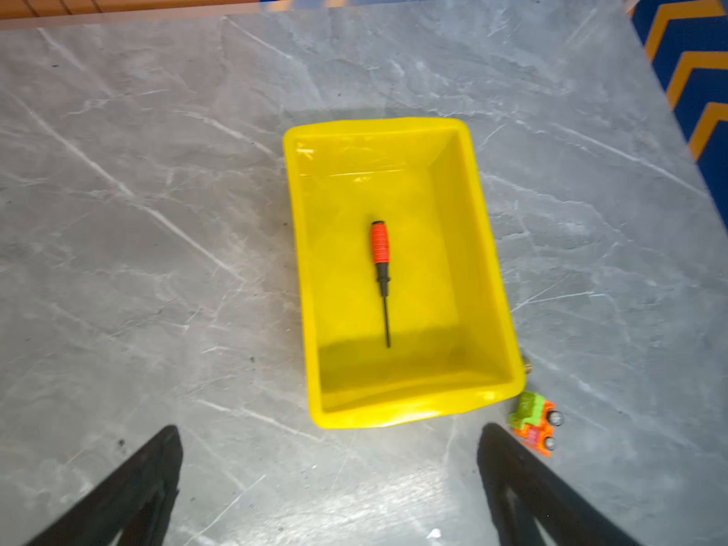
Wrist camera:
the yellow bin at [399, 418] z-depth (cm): 24
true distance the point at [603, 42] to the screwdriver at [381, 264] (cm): 48
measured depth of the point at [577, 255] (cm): 40
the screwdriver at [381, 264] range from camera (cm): 33
